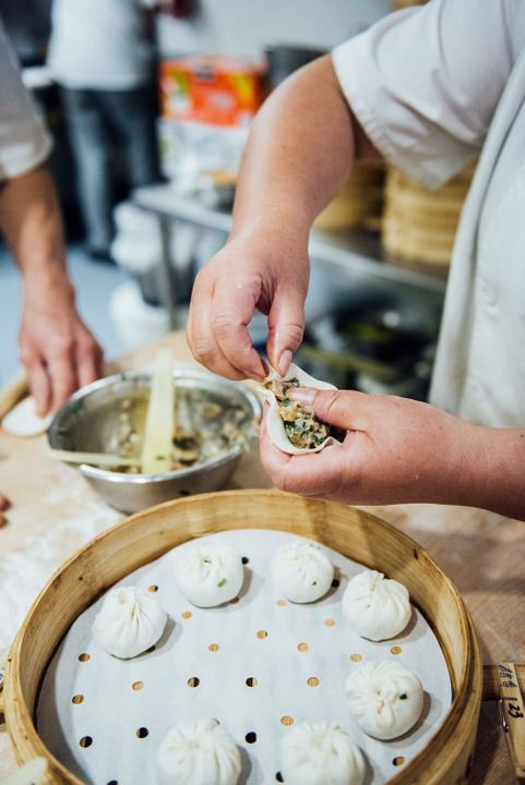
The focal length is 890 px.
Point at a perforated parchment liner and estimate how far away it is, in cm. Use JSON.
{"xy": [227, 674], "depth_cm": 63.1}
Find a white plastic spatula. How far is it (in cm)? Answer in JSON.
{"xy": [159, 418], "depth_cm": 76.7}
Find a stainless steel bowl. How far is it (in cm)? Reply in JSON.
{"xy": [105, 423], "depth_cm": 79.8}
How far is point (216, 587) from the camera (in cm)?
65.3
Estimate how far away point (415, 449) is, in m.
0.597
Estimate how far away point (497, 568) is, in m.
0.695
